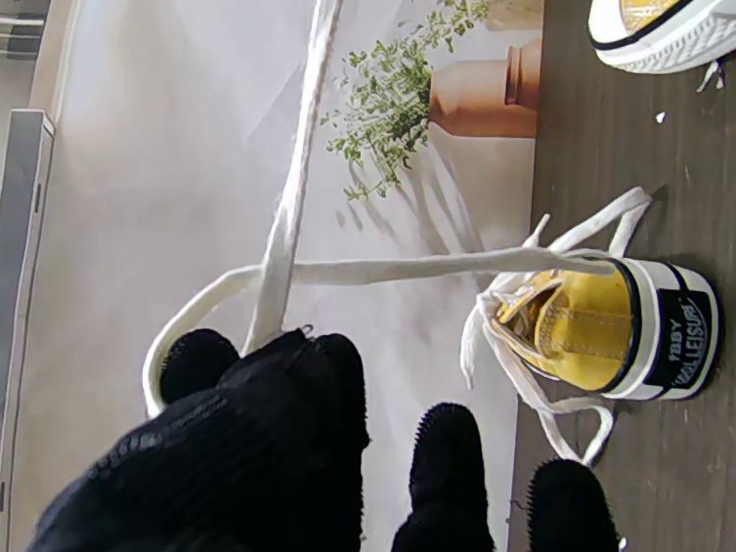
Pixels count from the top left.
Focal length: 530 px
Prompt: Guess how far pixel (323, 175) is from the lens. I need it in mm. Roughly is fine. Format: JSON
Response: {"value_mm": 568}

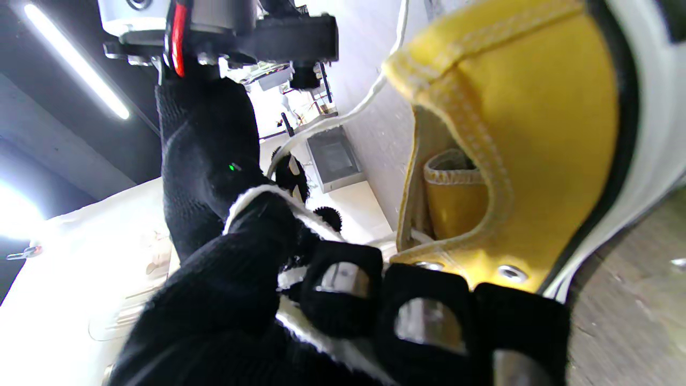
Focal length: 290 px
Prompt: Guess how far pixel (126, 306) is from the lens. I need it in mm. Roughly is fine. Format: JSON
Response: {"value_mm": 658}

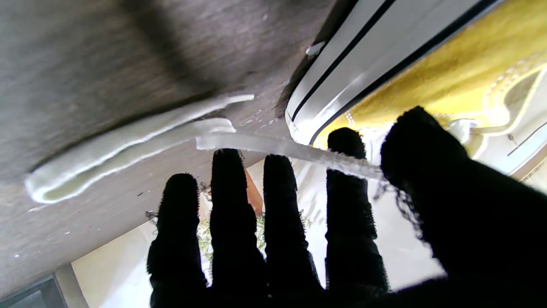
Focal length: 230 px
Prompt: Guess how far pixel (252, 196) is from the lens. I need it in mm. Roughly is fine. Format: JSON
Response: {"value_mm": 516}

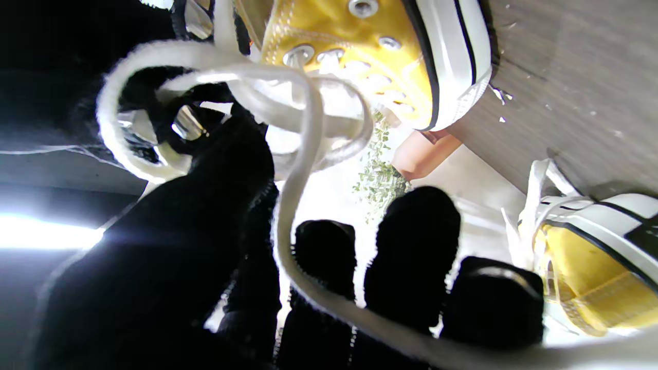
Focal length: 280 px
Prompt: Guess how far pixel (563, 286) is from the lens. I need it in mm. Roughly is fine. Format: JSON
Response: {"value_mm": 144}

